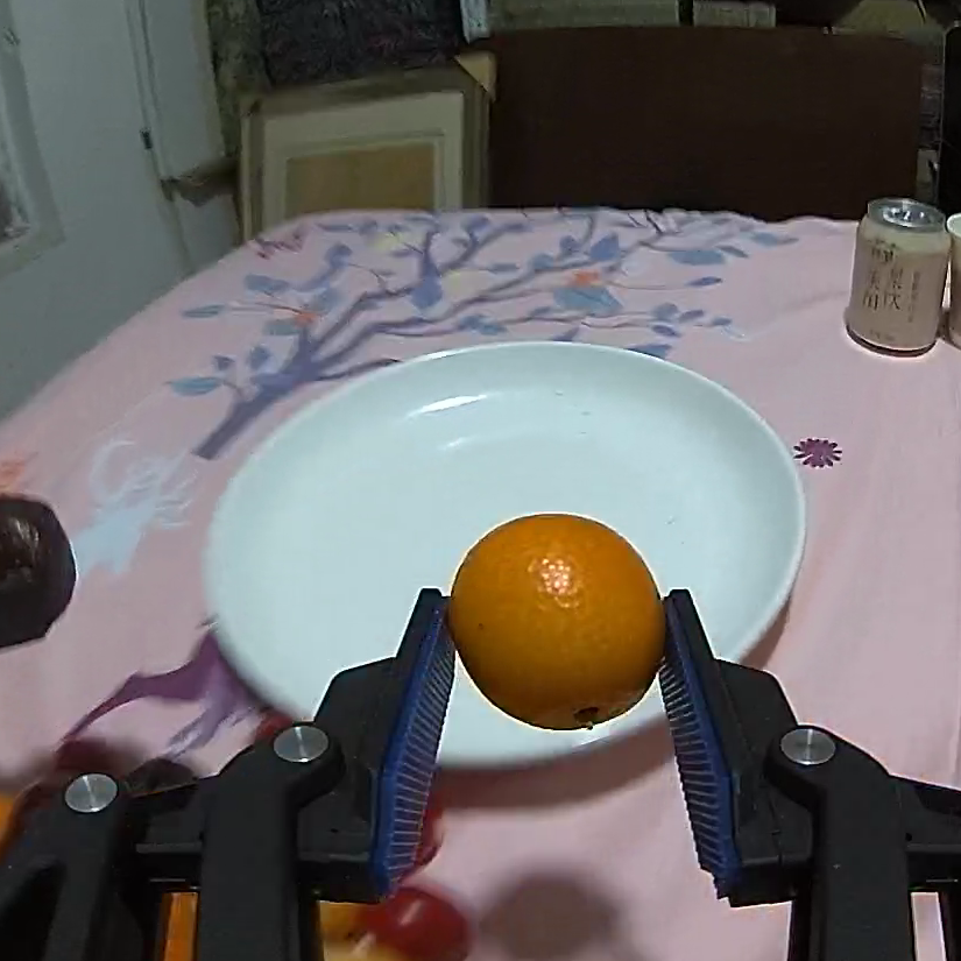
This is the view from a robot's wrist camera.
Looking at the small orange at column 556, row 610, how wide is it?
Around 34 millimetres.
Please tell me the depth of the small orange at column 556, row 610 as seen from the camera.
Around 108 millimetres.
Based on this photo, what's the distance between the small orange at column 556, row 610 and the white oval plate at column 362, row 506?
Around 256 millimetres.
